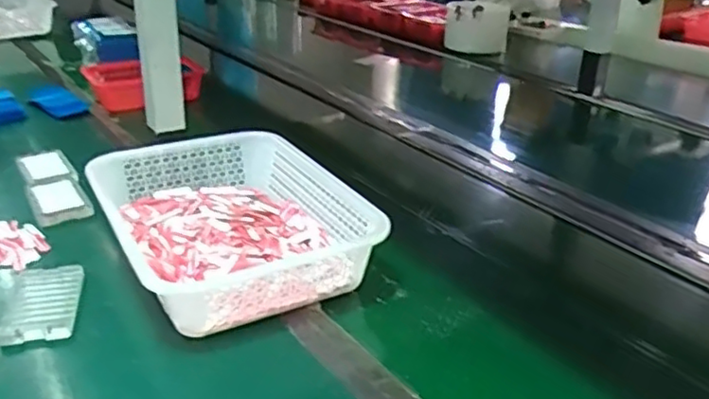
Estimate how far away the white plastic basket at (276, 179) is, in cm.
81.6
